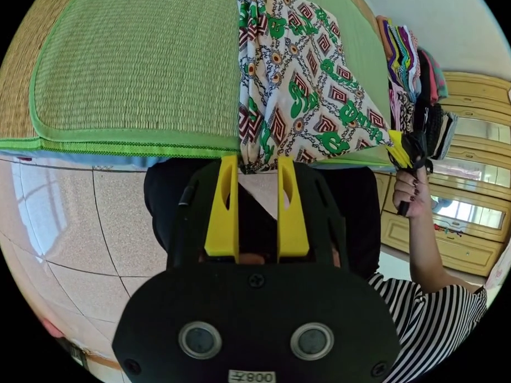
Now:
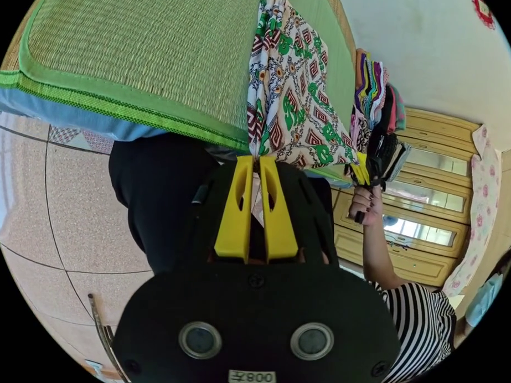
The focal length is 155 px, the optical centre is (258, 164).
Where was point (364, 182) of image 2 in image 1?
[406, 165]
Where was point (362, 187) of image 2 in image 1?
[404, 171]
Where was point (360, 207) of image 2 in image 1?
[403, 196]
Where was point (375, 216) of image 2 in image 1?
[421, 205]
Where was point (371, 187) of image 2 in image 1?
[415, 170]
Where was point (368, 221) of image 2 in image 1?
[413, 211]
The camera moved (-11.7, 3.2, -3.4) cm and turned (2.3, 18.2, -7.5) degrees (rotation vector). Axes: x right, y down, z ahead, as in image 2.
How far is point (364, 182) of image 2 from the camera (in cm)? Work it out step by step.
Match in image 1: (406, 165)
Lens distortion: too large to triangulate
Depth by eye ≈ 98.9 cm
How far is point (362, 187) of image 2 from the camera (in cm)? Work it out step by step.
Match in image 1: (404, 171)
Lens distortion: too large to triangulate
Depth by eye ≈ 101.5 cm
